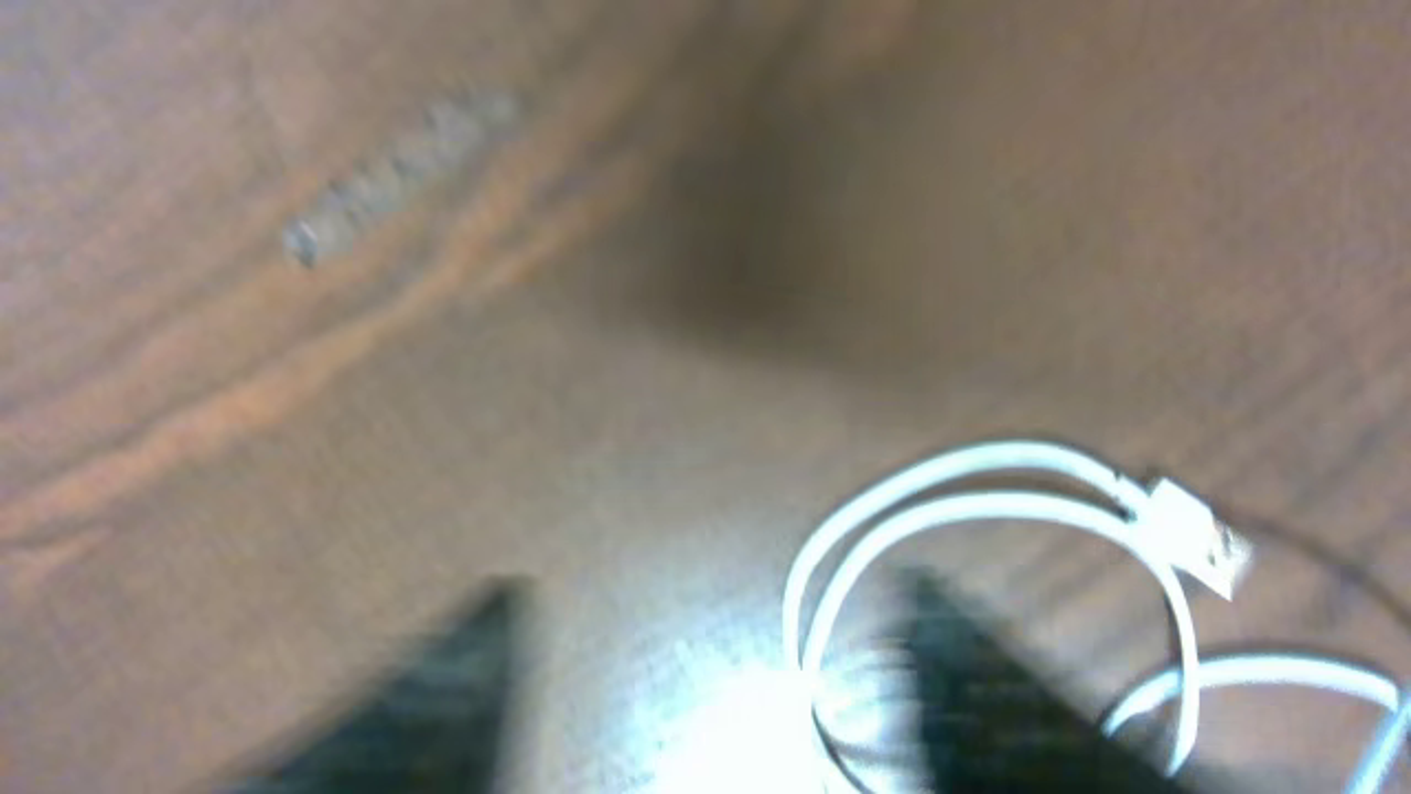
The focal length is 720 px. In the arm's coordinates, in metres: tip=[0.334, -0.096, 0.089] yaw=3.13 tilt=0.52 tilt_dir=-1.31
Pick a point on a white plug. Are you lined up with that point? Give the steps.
White plug: at (1207, 550)
Where the gripper would land: (755, 552)
Error right in the picture ≈ 0.109 m
Error up in the picture ≈ 0.003 m
Picture right, in the arm's axes = (cos(yaw), sin(yaw)) = (cos(3.13), sin(3.13)) = (-1.000, 0.012)
Picture up, in the arm's axes = (-sin(yaw), cos(yaw)) = (-0.012, -1.000)
Move = error right × picture right + error up × picture up = 0.109 × (-1.000, 0.012) + 0.003 × (-0.012, -1.000) = (-0.109, -0.002) m
Target = tip + move = (0.334, -0.096) + (-0.109, -0.002) = (0.225, -0.098) m
Distance to move = √((-0.109)² + (-0.002)²) = 0.109 m
Lined up (within 0.02 m)? 0.109 ≥ 0.02, so no
